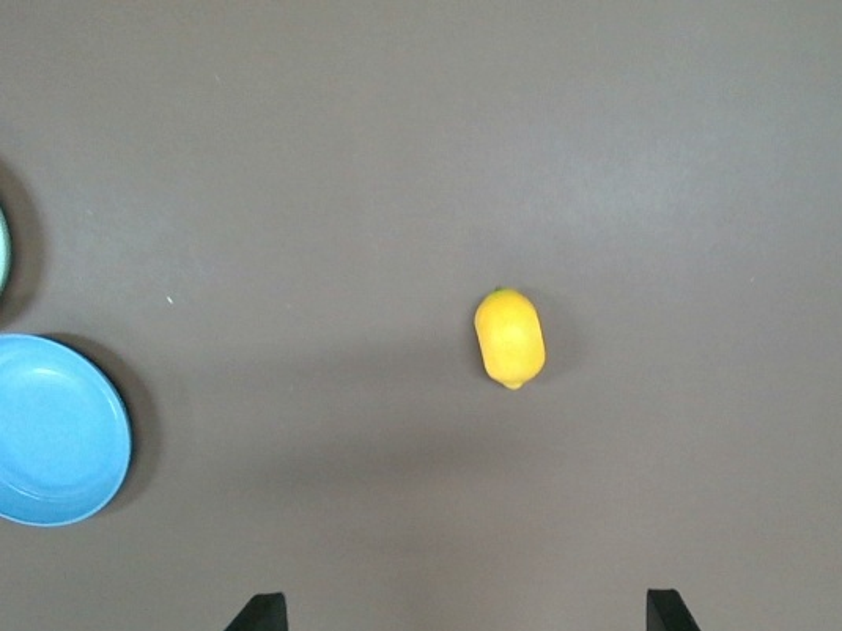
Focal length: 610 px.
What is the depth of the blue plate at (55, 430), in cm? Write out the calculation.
Real size ≈ 18.2 cm
Edge pixels: (66, 346), (66, 524)
Size in the image = 524 - 346 = 178 px
Depth = focal length × real size / size in the image = 610 × 18.2 / 178 = 62.4 cm
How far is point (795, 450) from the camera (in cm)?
59.9
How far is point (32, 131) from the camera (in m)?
0.56
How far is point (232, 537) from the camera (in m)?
0.64
